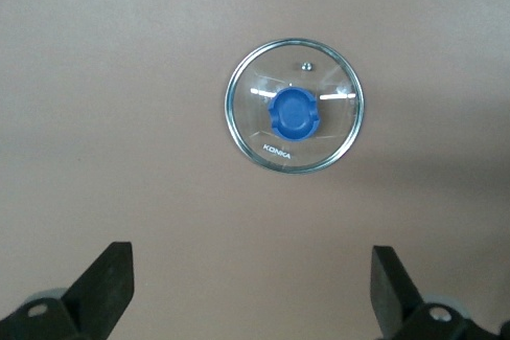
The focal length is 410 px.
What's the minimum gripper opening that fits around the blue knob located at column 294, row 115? 0.053m or so.
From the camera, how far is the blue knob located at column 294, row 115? Maybe 0.456m.
